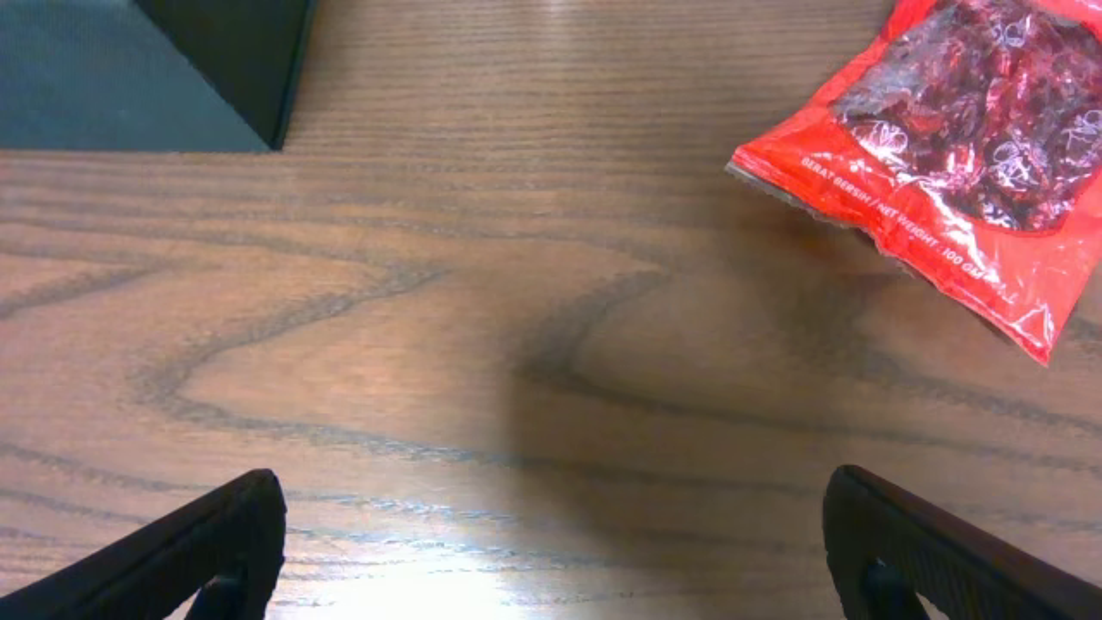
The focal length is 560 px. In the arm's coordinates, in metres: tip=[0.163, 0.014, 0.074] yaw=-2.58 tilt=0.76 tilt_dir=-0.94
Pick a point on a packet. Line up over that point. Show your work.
Packet: at (939, 147)
Spot straight below the gripper: (564, 507)
Offset right in the picture: about 0.121 m
Offset up in the picture: about 0.107 m
Picture right, in the arm's axes = (cos(yaw), sin(yaw)) = (cos(-2.58), sin(-2.58)) = (-0.846, -0.533)
Picture up, in the arm's axes = (-sin(yaw), cos(yaw)) = (0.533, -0.846)
Move = offset right * picture right + offset up * picture up = 0.121 * (-0.846, -0.533) + 0.107 * (0.533, -0.846) = (-0.045, -0.155) m
New position = tip + move = (0.163, 0.014) + (-0.045, -0.155) = (0.118, -0.141) m
Distance to move = sqrt((-0.045)^2 + (-0.155)^2) = 0.161 m
Lined up before moving (within 0.02 m)? 0.161 >= 0.02, so no
